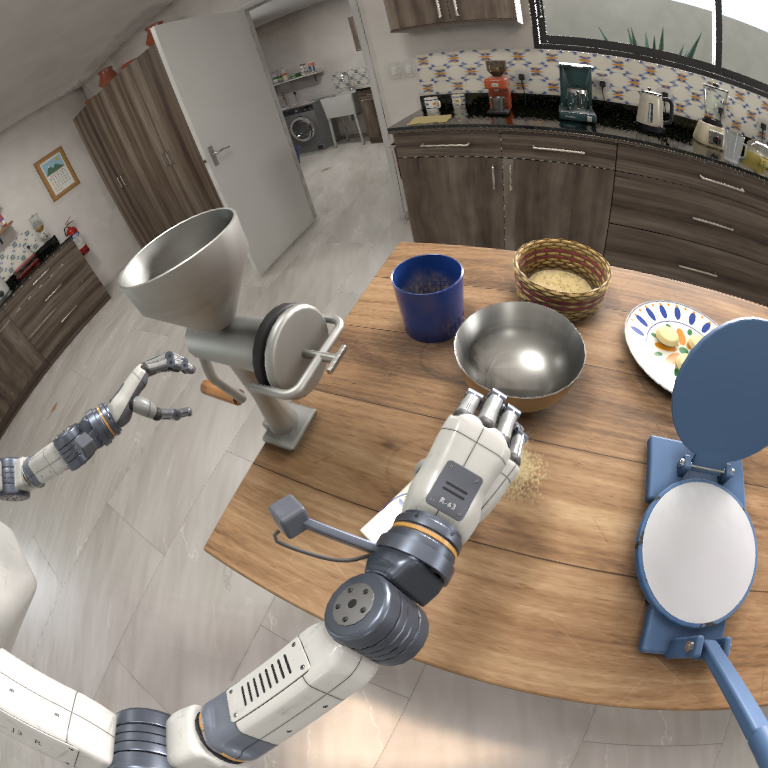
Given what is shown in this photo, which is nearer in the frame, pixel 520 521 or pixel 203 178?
pixel 520 521

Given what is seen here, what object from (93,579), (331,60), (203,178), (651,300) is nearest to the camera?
(651,300)

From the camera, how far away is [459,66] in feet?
5.444

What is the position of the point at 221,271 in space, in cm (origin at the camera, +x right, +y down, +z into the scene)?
(-15.1, -10.4, 31.1)

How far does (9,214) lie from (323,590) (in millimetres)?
4861

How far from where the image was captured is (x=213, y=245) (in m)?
0.292

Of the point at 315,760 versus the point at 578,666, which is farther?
the point at 315,760

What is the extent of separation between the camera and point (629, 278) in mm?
650

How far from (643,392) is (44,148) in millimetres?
5358

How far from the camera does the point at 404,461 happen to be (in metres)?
0.505

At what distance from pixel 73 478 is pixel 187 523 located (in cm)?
116.1

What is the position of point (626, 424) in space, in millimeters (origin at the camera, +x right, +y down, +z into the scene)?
(354, 59, 460)

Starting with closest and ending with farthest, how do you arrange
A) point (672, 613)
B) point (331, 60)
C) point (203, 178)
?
point (672, 613), point (203, 178), point (331, 60)

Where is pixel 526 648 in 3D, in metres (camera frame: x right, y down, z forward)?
(0.158, 0.293, 0.317)

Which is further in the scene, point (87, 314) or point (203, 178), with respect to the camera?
point (87, 314)

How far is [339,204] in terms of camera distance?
10.775 feet

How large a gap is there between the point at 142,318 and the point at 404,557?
3407mm

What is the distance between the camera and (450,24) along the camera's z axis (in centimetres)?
126.1

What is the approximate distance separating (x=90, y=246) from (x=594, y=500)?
5202 mm

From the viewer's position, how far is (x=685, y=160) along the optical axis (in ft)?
3.638

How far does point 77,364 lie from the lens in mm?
2638

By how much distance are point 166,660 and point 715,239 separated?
128.35 inches

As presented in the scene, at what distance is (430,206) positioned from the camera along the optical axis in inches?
78.26
